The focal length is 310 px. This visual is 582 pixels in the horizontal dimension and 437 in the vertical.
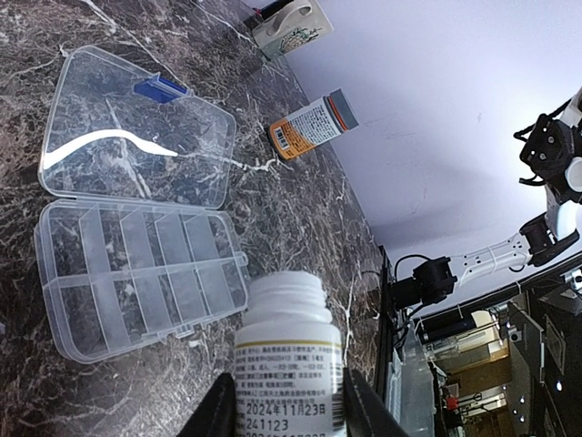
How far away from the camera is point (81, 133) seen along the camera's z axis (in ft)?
0.461

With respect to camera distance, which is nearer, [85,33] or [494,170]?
[85,33]

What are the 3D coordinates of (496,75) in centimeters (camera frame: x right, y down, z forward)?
(55.0, -37.4, 61.8)

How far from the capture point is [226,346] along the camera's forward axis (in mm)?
183

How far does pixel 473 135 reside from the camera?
68.9 cm

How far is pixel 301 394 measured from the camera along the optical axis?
7.1 cm

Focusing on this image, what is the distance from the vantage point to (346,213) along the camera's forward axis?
1.978 ft

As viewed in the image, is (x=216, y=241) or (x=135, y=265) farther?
(x=216, y=241)

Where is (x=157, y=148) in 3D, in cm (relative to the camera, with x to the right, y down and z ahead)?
(-8.5, -4.8, 19.5)

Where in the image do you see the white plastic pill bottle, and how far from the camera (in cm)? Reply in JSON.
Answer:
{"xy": [288, 355], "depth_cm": 7.7}

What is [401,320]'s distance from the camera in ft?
2.107

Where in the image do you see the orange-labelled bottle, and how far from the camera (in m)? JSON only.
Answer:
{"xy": [309, 123], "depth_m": 0.358}

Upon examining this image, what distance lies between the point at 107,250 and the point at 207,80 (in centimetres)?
22.5

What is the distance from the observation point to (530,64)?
571 mm

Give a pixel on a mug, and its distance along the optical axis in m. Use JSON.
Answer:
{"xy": [291, 25], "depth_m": 0.488}

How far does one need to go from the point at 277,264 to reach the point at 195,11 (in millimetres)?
331

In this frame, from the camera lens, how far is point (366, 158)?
0.797 metres

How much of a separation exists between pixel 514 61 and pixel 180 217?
88.0cm

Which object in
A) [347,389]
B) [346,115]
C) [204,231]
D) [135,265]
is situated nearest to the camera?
[347,389]

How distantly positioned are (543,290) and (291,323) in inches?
42.37
